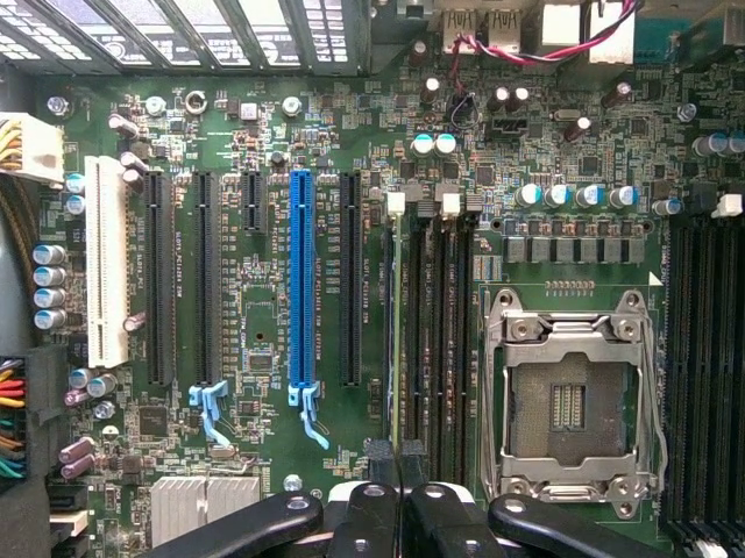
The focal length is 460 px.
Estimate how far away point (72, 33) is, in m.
0.163
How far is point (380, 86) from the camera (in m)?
0.198
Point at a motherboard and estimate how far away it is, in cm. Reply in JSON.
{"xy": [324, 270], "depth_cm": 20.1}
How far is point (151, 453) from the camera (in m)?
0.203
